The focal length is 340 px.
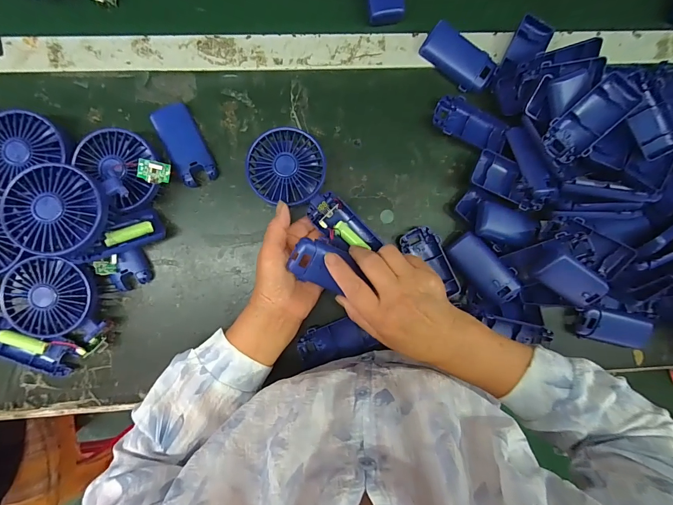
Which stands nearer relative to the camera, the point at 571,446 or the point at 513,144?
the point at 571,446

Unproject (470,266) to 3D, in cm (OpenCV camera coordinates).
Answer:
(16.7, 1.7, 43.3)

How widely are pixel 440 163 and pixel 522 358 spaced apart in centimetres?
23.7

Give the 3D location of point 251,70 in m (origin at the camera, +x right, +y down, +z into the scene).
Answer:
(-0.101, -0.216, 0.406)

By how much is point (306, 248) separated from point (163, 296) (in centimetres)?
20.3

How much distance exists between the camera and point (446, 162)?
430mm

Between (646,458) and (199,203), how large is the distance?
485mm

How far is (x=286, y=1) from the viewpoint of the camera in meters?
0.45

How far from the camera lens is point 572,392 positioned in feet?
1.01

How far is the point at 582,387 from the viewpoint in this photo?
12.21 inches

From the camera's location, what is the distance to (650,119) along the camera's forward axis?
372 millimetres

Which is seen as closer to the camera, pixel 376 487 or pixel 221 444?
pixel 376 487

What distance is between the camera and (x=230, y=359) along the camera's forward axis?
0.34 m

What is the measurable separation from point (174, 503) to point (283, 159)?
30.7 cm

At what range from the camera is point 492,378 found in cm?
32.9

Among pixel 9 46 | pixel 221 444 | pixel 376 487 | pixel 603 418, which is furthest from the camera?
pixel 9 46

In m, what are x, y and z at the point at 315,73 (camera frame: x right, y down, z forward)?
(-0.025, -0.214, 0.413)

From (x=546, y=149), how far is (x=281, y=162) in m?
0.29

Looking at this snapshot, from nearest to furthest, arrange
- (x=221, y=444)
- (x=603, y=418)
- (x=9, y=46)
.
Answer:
(x=221, y=444), (x=603, y=418), (x=9, y=46)

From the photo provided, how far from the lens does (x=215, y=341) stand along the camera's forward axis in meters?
0.36

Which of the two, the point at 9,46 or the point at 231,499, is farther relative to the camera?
the point at 9,46

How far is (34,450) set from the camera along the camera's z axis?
605mm

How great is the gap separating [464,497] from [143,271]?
380 millimetres
